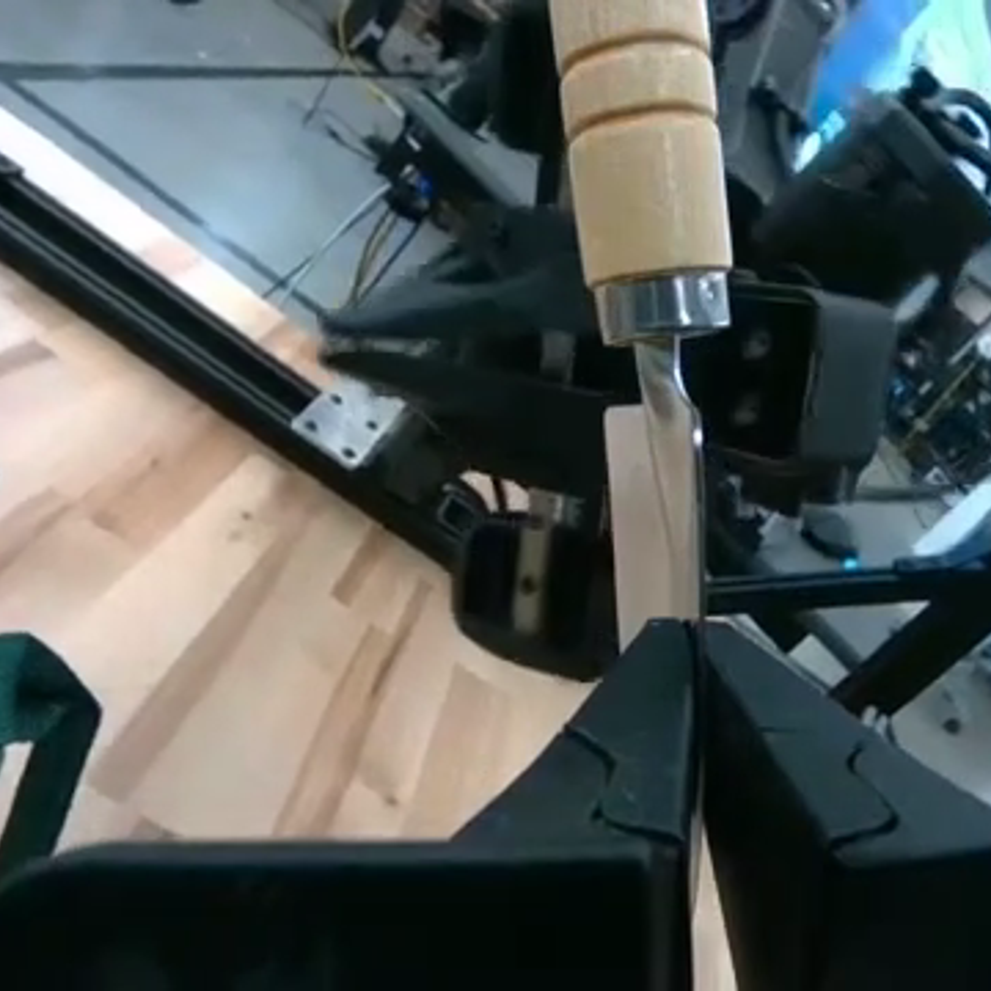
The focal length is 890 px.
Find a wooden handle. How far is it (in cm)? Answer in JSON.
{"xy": [631, 42], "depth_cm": 10.3}
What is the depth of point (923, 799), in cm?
6.4
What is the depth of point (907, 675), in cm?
63.1
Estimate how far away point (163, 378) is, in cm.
56.3
